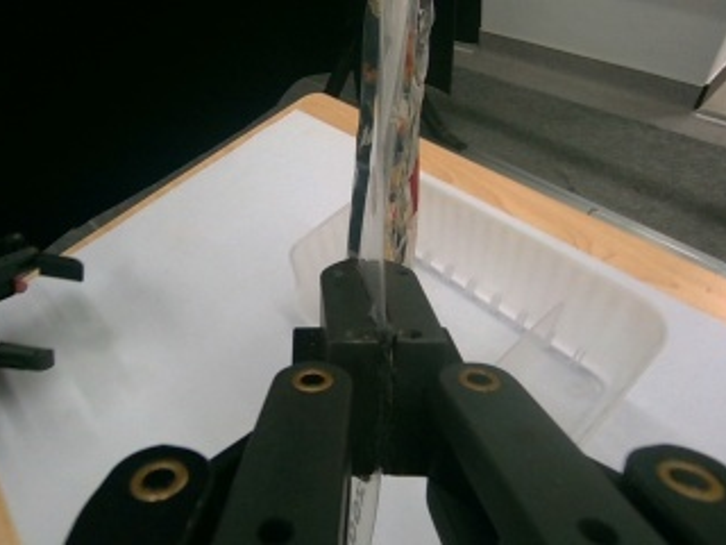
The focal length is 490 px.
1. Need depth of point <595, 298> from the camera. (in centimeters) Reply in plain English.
Point <595, 298> has a depth from the camera of 34.9 centimeters.
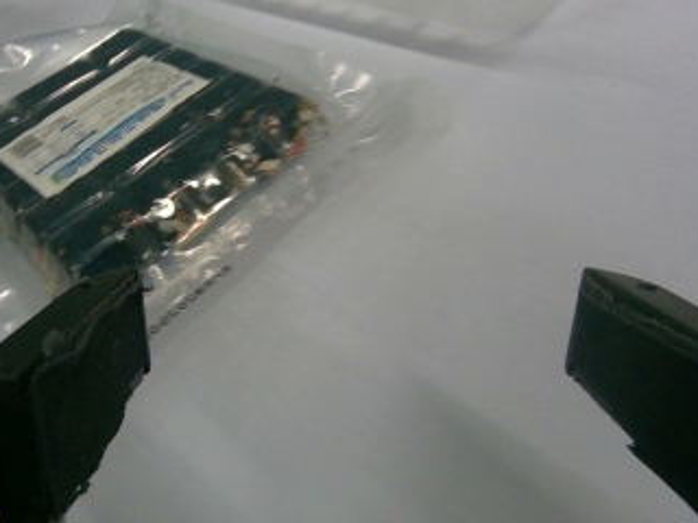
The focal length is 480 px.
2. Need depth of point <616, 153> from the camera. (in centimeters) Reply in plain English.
Point <616, 153> has a depth from the camera of 19.6 centimeters.
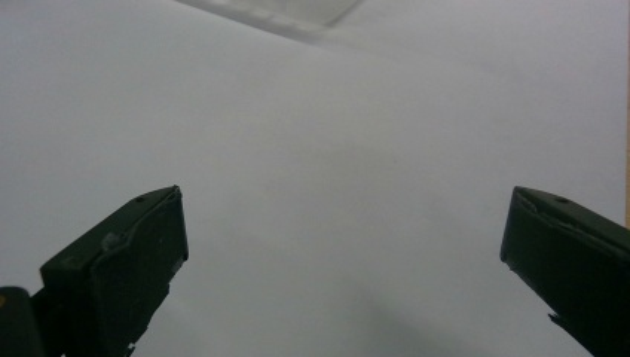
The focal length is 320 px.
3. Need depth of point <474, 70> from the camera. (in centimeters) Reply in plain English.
Point <474, 70> has a depth from the camera of 24.0 centimeters.
